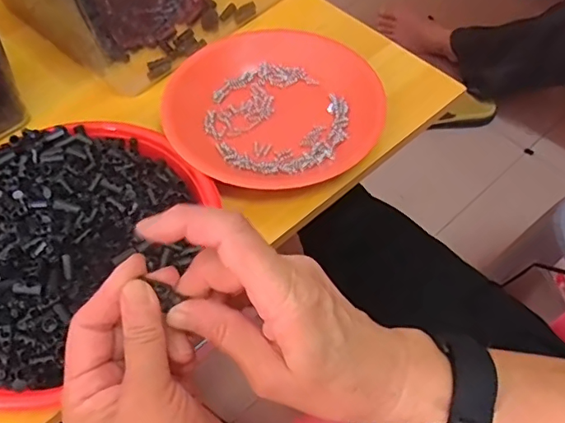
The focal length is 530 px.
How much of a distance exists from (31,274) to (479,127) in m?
1.00

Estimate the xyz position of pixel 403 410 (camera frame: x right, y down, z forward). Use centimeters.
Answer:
(5.9, 9.7, 25.9)

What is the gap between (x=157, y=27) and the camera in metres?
0.57

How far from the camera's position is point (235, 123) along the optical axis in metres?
0.49

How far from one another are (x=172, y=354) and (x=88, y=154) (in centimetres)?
24.1

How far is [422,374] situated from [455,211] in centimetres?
90.1

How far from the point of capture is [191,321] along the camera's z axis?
26.2 cm

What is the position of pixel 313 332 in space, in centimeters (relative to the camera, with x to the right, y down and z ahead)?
(1.4, 5.5, 24.1)

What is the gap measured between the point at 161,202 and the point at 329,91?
7.81 inches

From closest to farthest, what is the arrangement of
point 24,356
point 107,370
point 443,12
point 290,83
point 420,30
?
point 107,370
point 24,356
point 290,83
point 420,30
point 443,12

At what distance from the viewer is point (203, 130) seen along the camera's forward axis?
1.601ft

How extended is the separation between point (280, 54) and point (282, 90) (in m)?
0.04

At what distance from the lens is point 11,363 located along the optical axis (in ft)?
1.13

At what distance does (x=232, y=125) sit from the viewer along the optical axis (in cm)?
48.7

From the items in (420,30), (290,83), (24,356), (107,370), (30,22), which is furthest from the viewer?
(420,30)

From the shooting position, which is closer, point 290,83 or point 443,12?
point 290,83

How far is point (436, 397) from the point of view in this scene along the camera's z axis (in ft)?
0.86

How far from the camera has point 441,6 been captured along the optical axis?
1513 mm

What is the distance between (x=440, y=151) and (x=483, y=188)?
0.12 meters

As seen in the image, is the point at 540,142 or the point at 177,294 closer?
the point at 177,294

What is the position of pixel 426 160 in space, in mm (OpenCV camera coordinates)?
(304, -107, 1124)

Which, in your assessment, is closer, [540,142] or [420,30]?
[540,142]

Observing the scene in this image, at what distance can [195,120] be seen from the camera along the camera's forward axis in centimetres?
49.2
